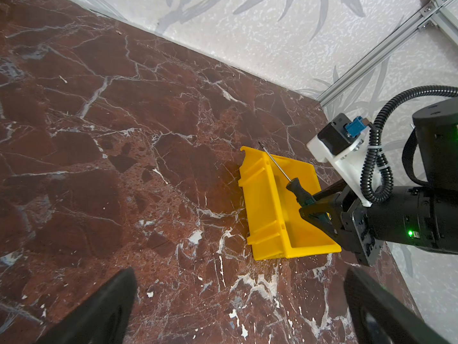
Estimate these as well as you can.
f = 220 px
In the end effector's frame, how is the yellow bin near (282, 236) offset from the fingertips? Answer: Right 2.3 inches; down 4.8 inches; forward 5.7 inches
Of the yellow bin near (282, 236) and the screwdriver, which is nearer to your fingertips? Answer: The yellow bin
